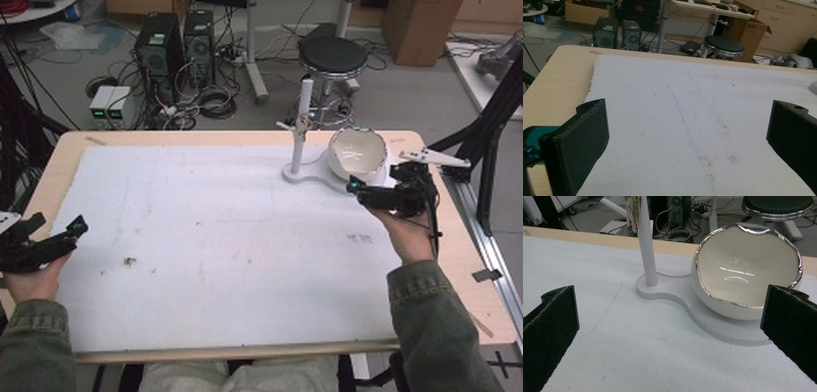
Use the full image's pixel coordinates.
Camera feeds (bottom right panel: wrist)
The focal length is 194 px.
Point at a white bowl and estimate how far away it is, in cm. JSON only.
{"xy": [745, 273], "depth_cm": 30.5}
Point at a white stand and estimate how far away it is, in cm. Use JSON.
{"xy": [726, 332], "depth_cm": 26.5}
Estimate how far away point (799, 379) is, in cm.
22.6
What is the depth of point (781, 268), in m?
0.266
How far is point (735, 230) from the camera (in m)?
0.268
